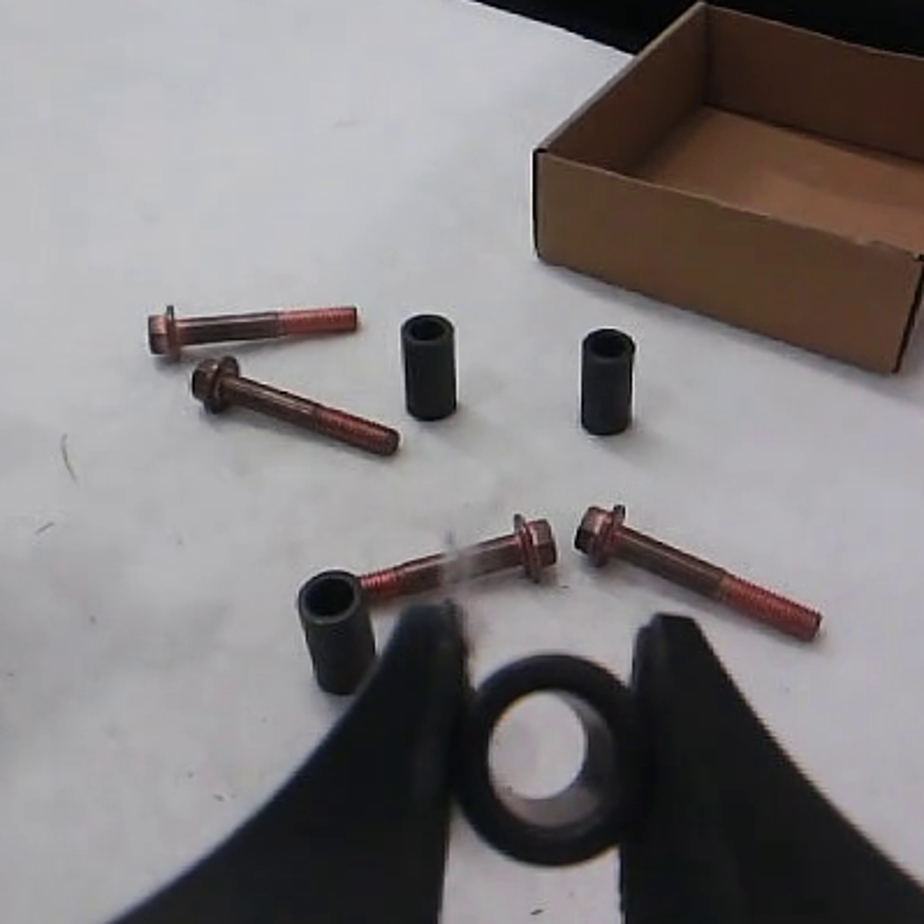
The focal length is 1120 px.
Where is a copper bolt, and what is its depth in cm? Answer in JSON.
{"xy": [603, 538], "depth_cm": 32.6}
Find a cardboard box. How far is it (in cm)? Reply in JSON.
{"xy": [776, 179], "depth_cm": 48.5}
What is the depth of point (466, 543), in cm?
33.5
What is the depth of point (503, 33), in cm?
58.5
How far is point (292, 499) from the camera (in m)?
0.348
